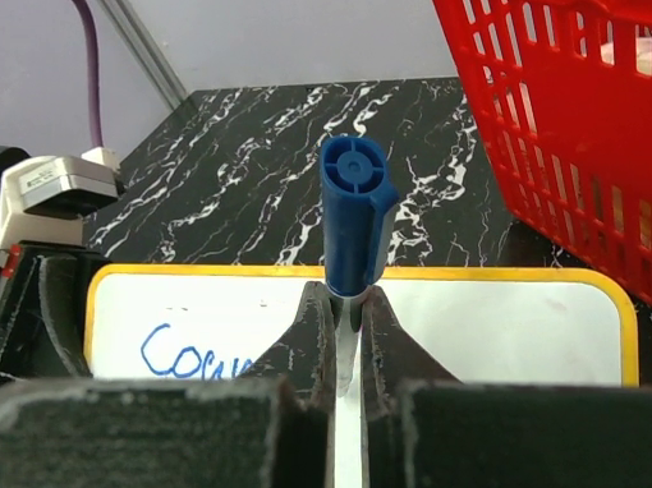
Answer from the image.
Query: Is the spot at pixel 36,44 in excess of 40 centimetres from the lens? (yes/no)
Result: yes
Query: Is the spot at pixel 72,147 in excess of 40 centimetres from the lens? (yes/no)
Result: yes
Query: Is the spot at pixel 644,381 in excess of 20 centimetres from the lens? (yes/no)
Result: yes
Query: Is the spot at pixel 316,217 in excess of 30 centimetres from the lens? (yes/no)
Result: yes
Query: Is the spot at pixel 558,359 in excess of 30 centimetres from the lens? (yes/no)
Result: no
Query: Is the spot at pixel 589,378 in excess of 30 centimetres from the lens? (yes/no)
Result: no
